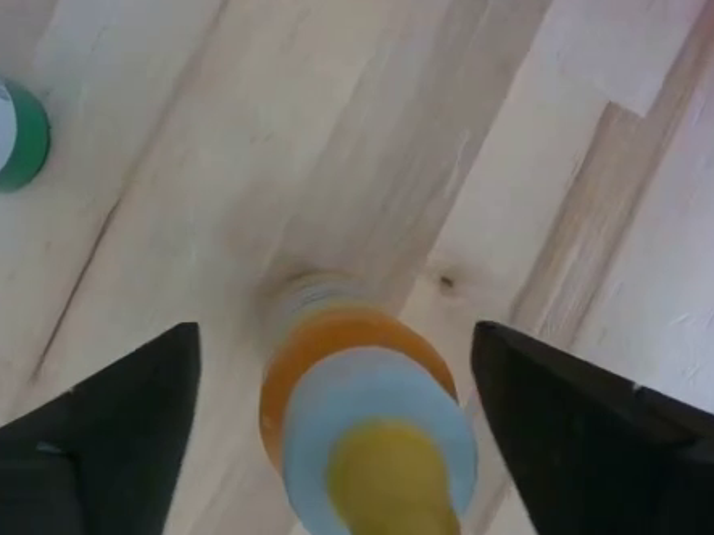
Check if the yellow-capped food coloring bottle at (x=361, y=434) is closer to camera than point (x=661, y=26).
(a) Yes (b) No
(a) Yes
does point (x=535, y=215) exceed 30 cm in distance from the camera
(a) No (b) Yes
(a) No
How far does the camera sit from point (x=357, y=49)?
(a) 5.8 cm (b) 3.5 cm (c) 9.5 cm (d) 15.7 cm
(d) 15.7 cm
Depth check: which is nearer the camera, point (x=589, y=237) or point (x=149, y=485)?
(a) point (x=589, y=237) (b) point (x=149, y=485)
(b) point (x=149, y=485)
